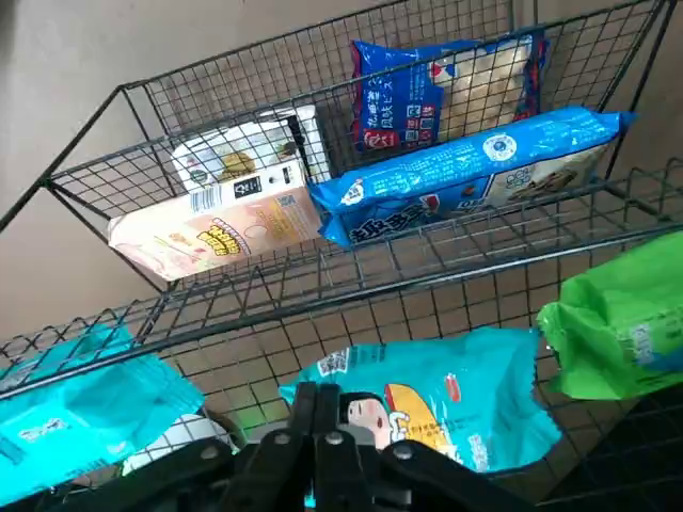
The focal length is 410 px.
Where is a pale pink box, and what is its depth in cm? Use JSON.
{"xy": [215, 228], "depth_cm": 31.6}
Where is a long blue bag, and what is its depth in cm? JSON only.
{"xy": [470, 172], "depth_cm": 29.2}
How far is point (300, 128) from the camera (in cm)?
42.2
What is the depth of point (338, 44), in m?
0.428
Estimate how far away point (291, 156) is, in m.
0.419
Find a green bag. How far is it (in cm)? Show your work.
Pixel: (619, 332)
Edge pixels: (606, 262), (639, 396)
Size in the image = √((639 - 606)² + (396 - 262)²) = 138 px
True size ≈ 4.7 cm
Depth = focal length · true size / size in the image = 410 · 4.7 / 138 = 14.0 cm
